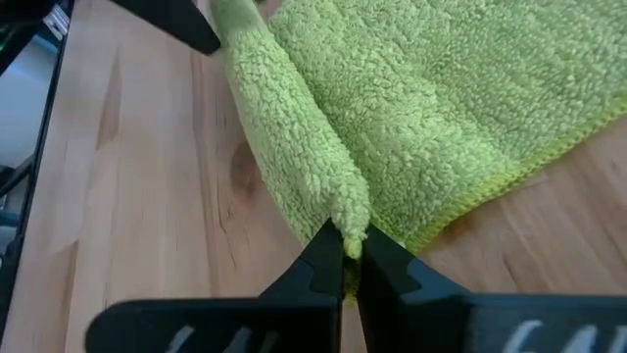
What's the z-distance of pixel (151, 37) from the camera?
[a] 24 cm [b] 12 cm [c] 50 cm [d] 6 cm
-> [a] 24 cm
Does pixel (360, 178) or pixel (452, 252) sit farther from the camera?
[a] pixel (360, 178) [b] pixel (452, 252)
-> [a] pixel (360, 178)
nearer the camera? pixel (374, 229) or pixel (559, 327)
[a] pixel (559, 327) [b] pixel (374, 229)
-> [a] pixel (559, 327)
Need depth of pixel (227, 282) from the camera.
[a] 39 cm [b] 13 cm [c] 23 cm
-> [b] 13 cm
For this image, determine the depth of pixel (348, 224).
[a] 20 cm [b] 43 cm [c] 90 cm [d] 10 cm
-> [d] 10 cm
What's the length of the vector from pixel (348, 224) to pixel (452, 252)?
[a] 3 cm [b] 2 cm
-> [a] 3 cm
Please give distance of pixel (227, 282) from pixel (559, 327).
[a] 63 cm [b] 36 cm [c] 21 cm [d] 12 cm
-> [d] 12 cm
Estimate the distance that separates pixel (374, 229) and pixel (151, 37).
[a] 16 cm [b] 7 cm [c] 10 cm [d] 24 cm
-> [d] 24 cm
